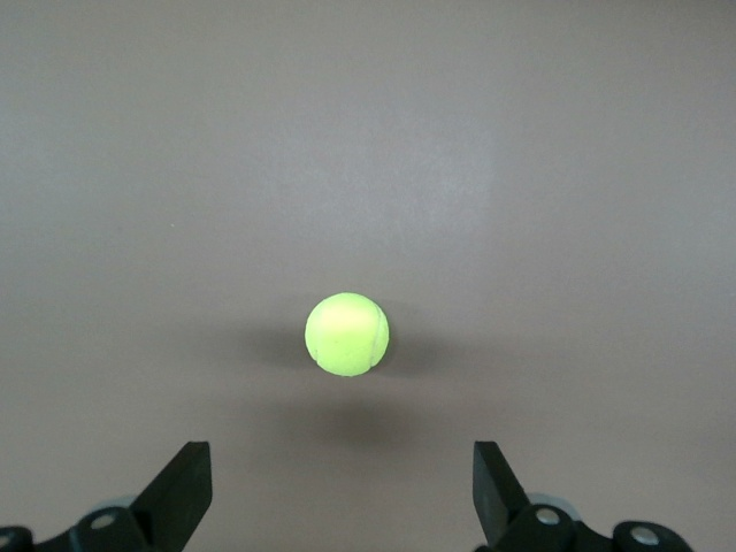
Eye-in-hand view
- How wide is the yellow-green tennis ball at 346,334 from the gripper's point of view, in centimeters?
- Somewhere near 6.5 cm.
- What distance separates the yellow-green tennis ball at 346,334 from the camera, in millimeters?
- The depth is 338 mm.
